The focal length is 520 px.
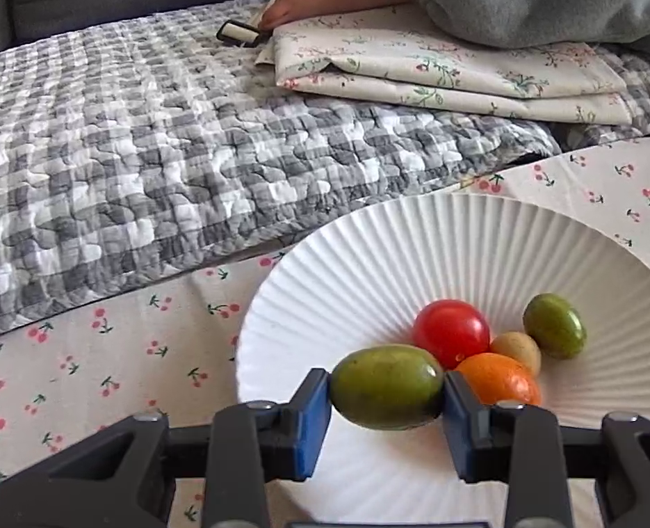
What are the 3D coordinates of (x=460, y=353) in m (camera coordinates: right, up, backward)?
(0.061, -0.041, -0.227)

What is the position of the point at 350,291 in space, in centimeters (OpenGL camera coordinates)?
(1.3, -1.4, -26.3)

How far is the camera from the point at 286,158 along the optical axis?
0.337 m

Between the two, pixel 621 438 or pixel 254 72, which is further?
pixel 254 72

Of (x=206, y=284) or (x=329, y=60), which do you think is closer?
(x=206, y=284)

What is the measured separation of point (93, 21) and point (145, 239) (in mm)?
524

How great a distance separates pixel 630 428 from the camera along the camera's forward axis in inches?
3.27

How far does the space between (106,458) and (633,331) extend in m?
0.242

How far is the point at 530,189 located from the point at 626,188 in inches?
3.35

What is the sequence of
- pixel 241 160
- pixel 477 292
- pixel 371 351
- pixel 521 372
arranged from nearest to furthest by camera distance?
1. pixel 371 351
2. pixel 521 372
3. pixel 477 292
4. pixel 241 160

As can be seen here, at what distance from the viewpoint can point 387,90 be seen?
36.7 centimetres

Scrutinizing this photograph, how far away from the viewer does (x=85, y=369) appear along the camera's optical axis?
0.265 m

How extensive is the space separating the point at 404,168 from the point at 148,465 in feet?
0.975

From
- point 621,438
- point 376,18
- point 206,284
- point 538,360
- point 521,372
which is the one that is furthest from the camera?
point 376,18

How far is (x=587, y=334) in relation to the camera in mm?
240

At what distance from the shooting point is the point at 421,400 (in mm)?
139

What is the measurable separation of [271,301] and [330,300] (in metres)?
0.031

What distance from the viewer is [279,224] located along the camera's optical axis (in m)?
0.322

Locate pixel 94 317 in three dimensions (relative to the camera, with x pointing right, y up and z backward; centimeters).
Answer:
(-14.0, -3.2, -29.0)

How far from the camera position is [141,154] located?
330 mm

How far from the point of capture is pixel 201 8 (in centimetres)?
66.6

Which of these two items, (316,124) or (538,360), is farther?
(316,124)

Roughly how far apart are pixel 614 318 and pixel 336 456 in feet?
0.519
